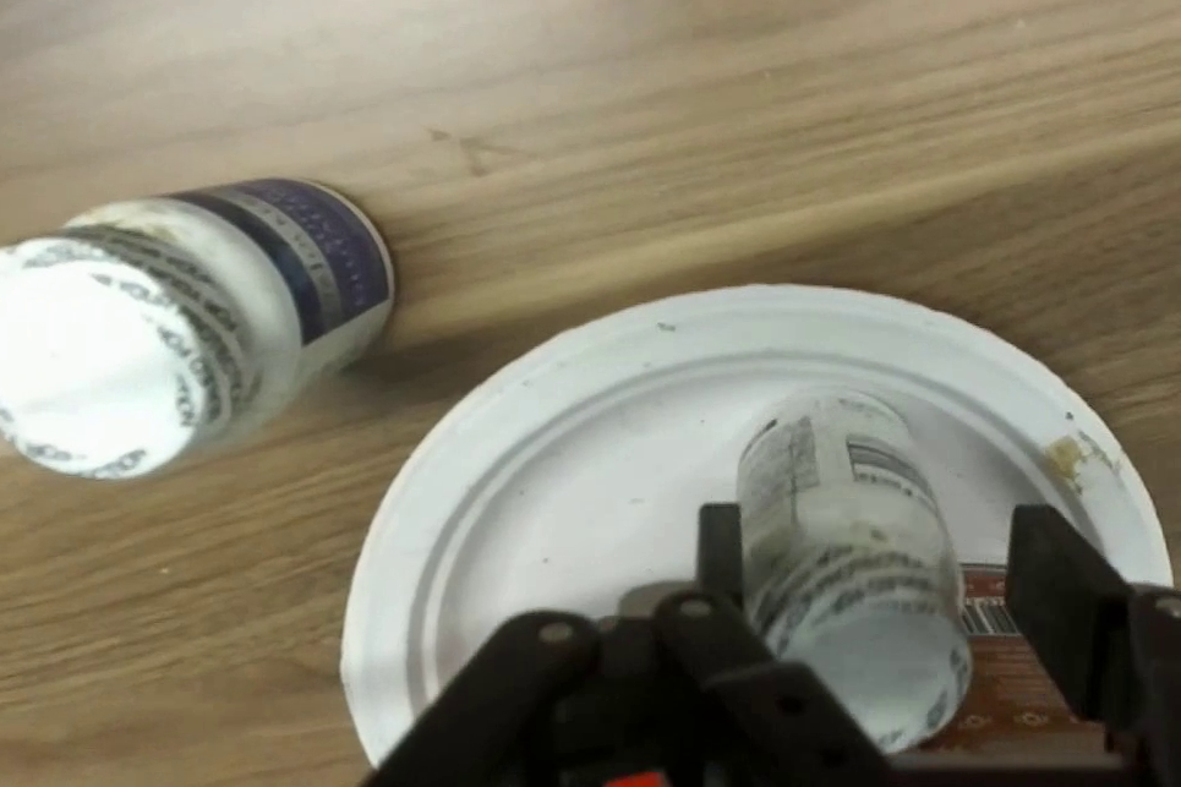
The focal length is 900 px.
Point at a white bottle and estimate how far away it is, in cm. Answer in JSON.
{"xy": [143, 327], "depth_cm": 13.9}
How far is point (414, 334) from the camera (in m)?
0.225
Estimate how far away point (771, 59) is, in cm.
20.3
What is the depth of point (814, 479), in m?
0.180
